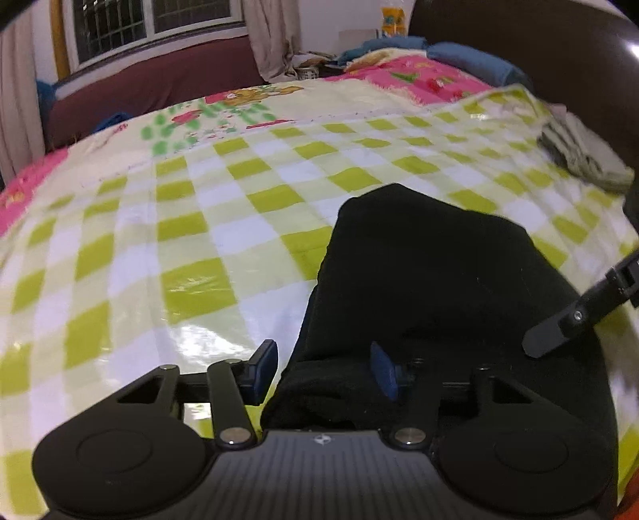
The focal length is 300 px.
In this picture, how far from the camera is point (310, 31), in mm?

1676 millimetres

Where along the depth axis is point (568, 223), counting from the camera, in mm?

293 millimetres

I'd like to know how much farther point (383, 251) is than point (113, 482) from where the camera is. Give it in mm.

157 millimetres

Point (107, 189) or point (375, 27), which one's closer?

point (107, 189)

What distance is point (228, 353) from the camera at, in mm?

185 millimetres

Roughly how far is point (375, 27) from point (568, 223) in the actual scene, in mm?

2215 millimetres

